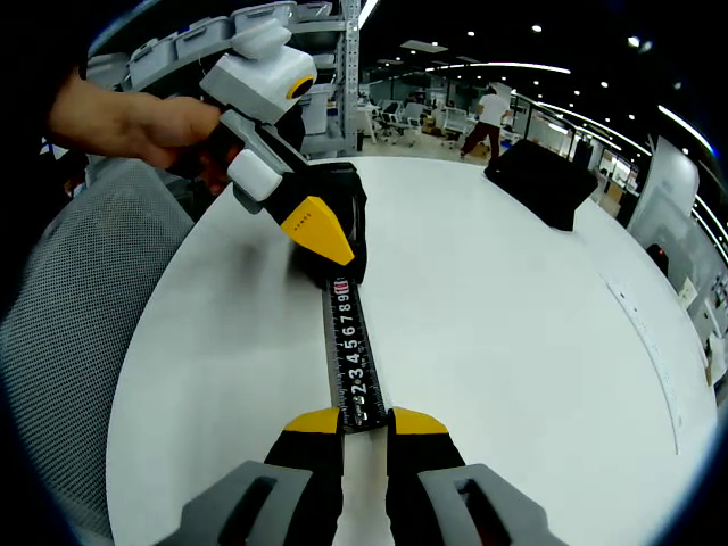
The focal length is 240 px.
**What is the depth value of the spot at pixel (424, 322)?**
17.6 centimetres

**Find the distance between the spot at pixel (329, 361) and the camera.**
15.2 centimetres

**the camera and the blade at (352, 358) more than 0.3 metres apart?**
No

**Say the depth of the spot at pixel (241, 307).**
17.9 centimetres

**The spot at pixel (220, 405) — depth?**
12.1 centimetres

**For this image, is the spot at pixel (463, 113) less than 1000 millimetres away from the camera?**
No

